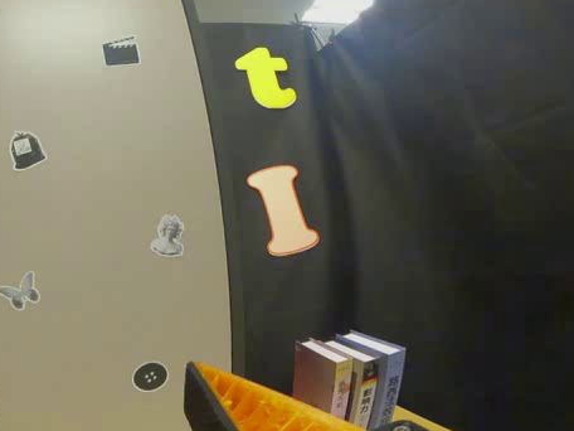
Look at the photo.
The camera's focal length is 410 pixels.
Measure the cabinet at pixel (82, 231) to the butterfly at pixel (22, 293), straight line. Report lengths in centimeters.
10.4

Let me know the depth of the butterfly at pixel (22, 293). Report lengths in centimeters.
36.4

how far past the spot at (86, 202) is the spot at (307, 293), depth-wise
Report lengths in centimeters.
94.5

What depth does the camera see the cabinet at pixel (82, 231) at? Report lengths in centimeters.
39.8

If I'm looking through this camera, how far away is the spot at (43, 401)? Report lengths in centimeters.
36.2

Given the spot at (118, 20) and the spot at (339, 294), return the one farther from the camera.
spot at (339, 294)

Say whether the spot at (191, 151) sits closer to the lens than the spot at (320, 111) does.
yes

